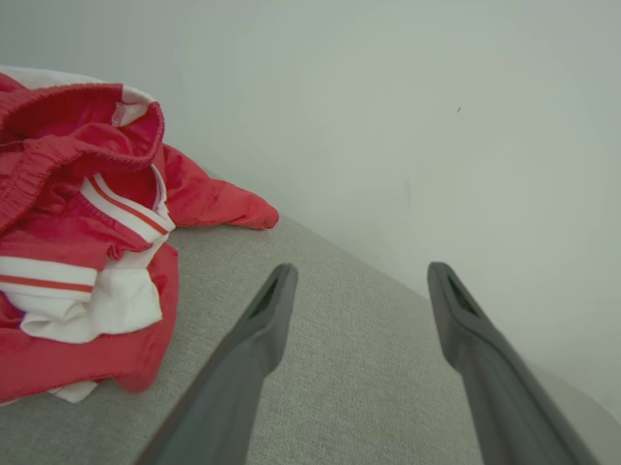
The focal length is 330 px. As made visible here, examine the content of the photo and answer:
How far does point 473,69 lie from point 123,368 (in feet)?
1.812

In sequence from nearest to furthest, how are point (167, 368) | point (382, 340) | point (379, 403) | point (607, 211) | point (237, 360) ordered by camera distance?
point (237, 360), point (167, 368), point (379, 403), point (382, 340), point (607, 211)

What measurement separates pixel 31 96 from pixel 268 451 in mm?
223

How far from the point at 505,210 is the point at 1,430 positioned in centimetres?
65.6

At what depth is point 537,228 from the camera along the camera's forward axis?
0.575 metres

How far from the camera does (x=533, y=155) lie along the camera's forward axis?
51.5 cm

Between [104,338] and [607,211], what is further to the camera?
[607,211]

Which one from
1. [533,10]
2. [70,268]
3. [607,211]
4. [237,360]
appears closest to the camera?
[237,360]

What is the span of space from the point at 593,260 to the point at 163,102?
2.790ft

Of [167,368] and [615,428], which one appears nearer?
[167,368]

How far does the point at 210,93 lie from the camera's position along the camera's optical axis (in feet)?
1.775

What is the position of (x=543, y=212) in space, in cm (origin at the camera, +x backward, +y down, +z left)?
(-55.8, -3.7, -43.1)

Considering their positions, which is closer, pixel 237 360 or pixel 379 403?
pixel 237 360

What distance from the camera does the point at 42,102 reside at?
0.596 ft

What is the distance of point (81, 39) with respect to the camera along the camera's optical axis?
1.733ft

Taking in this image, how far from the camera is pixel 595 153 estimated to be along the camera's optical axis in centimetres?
49.7

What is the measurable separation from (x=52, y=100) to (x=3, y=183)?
51 mm

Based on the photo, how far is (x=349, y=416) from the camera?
0.732 feet

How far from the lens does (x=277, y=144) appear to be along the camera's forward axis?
0.565 meters

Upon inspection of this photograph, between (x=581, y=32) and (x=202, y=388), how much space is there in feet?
2.112

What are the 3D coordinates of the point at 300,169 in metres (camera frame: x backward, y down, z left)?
(-0.580, -0.110, 0.017)

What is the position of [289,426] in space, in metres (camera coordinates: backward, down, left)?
(-0.199, 0.115, 0.012)

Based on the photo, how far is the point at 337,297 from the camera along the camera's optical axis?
12.67 inches
